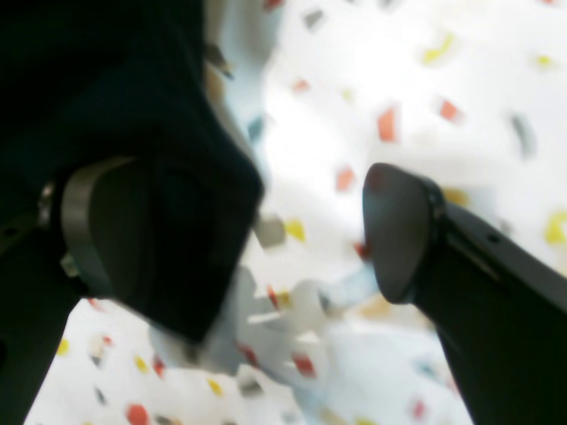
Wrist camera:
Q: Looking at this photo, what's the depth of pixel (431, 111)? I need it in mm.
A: about 111 mm
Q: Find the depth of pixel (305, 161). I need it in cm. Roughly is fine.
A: about 12 cm
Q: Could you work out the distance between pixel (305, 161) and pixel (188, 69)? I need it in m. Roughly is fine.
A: about 0.05 m
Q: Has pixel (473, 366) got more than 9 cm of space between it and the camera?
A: no
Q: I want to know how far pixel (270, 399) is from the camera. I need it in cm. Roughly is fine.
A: about 13 cm
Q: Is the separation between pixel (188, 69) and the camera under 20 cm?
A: yes
